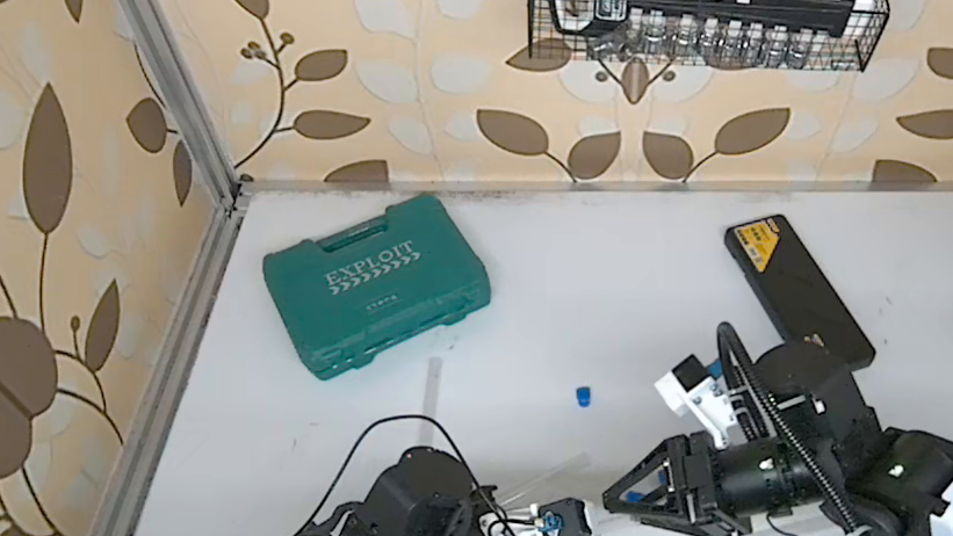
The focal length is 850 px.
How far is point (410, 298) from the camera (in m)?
1.04
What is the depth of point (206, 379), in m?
1.04
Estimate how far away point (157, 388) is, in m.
1.08
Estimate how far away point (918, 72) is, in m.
1.11
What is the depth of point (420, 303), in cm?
103.9
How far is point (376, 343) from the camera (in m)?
1.02
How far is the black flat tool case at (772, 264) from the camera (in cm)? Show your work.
Edges: (742, 219), (802, 309)
True span ≈ 14.6 cm
Span in the image = √((802 - 742)² + (309 - 219)²) = 108 px
Depth = focal length · true span / span in the image = 850 · 14.6 / 108 = 114.9 cm
